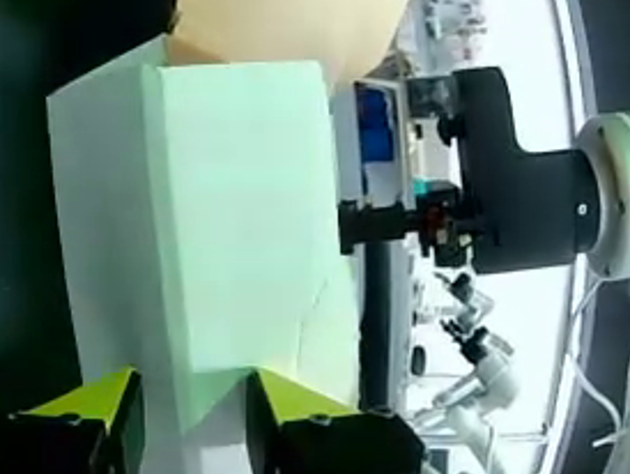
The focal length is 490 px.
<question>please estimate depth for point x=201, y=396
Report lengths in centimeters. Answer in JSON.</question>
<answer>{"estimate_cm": 10.4}</answer>
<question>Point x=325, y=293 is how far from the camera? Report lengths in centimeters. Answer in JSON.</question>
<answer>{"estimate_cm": 12.3}</answer>
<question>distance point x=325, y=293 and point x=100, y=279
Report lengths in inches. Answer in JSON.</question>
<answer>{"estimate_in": 2.2}</answer>
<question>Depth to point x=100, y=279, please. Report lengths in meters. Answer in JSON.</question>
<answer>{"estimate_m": 0.109}</answer>
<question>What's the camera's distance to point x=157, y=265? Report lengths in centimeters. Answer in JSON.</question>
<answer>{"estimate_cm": 9.8}</answer>
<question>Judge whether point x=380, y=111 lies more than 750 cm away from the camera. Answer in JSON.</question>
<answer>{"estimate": false}</answer>
